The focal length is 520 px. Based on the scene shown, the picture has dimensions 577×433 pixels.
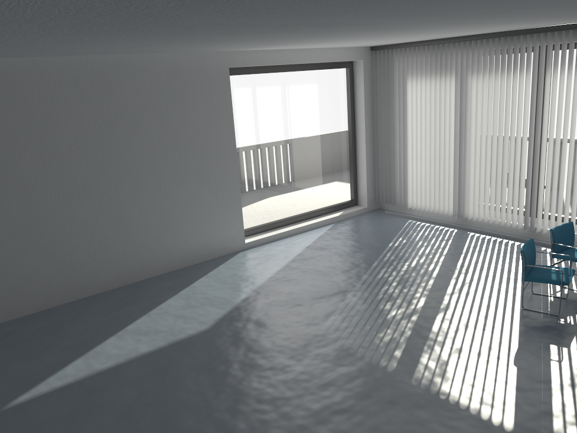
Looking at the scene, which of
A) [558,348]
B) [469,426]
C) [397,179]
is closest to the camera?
[469,426]

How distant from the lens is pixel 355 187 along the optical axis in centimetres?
1068

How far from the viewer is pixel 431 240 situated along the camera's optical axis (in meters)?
8.64

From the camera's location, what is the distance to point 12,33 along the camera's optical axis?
373 cm

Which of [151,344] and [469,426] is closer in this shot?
[469,426]

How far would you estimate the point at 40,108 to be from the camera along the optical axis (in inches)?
257

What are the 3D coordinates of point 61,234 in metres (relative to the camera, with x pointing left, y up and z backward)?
(3.00, -0.23, -6.94)

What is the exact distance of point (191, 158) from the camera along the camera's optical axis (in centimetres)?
796

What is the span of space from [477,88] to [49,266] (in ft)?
22.7

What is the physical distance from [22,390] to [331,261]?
4.48m

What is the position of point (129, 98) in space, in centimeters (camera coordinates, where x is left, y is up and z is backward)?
(219, 162, -721)

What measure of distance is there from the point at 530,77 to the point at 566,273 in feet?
11.0

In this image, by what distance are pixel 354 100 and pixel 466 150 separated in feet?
8.19

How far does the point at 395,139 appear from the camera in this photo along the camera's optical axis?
392 inches

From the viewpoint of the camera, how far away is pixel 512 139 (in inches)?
323

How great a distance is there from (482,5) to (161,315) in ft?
16.1

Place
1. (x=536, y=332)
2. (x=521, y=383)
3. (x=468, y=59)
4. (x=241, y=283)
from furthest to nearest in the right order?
(x=468, y=59) > (x=241, y=283) > (x=536, y=332) > (x=521, y=383)

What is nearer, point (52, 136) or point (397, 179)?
point (52, 136)

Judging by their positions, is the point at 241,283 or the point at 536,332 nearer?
the point at 536,332

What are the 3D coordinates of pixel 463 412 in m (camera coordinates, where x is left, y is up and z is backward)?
(-1.45, -1.62, -4.32)

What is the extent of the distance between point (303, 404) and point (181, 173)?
440cm

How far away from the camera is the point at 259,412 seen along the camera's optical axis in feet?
14.8

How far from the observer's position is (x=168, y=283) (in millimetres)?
7588
